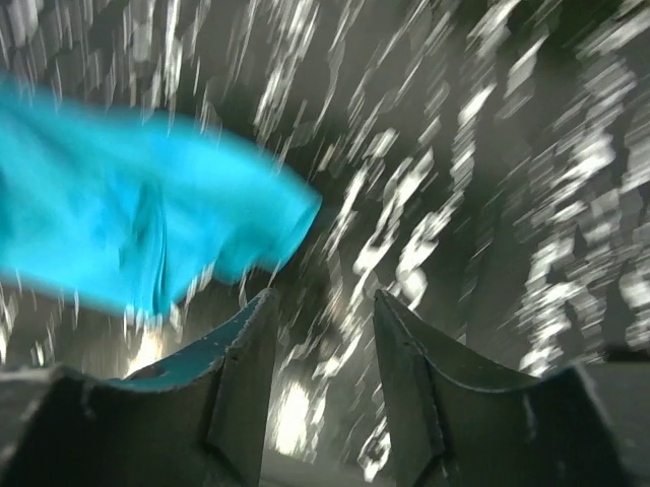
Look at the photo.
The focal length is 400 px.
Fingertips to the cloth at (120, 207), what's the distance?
0.258 m

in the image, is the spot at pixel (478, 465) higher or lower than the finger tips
lower

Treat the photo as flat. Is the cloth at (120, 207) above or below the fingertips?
above

